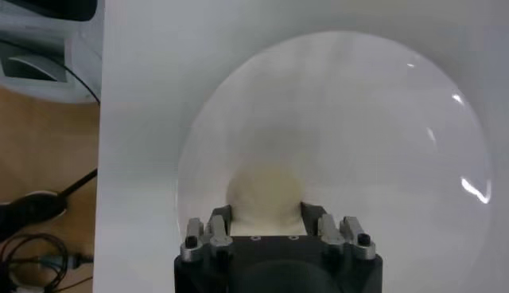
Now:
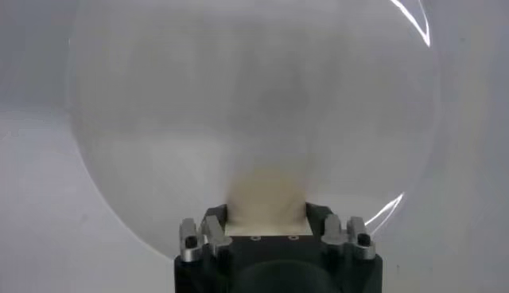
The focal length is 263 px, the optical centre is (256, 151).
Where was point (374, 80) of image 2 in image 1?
[428, 178]
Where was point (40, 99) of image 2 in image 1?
[150, 191]
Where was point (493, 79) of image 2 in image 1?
out of view
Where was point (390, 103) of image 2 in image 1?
[443, 199]
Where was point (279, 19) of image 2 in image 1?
[347, 128]
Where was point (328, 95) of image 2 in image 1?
[387, 191]
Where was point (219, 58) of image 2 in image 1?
[295, 160]
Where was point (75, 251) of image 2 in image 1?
out of view
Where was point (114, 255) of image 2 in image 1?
out of view
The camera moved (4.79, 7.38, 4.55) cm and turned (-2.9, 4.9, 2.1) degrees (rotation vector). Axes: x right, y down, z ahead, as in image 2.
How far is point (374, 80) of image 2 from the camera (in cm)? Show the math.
In image 1: (428, 178)
Lens distortion: small
Corrected for the turn = (428, 178) rotated by (2.9, -4.9, -2.1) degrees = (398, 158)
Shift in y = 158 − 80 = 78 px
Pixels from centre = 158 − 151 = 7 px
Depth = (focal length × move down − pixels from centre × move ahead) / shift = (263 × 7.38 − 7 × 4.55) / 78 = (1940.94 − 31.85) / 78 = 1909.09 / 78 = 24.5 cm
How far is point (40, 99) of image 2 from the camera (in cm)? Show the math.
In image 1: (150, 191)
Lens distortion: small
Corrected for the turn = (150, 191) rotated by (2.9, -4.9, -2.1) degrees = (125, 183)
Shift in x = 125 − 40 = 85 px
Pixels from centre = 125 − 256 = -131 px
Depth = (focal length × move right − pixels from centre × move ahead) / shift = (263 × 4.79 − (-131) × 4.55) / 85 = (1259.77 − (-596.05)) / 85 = 1855.82 / 85 = 21.8 cm
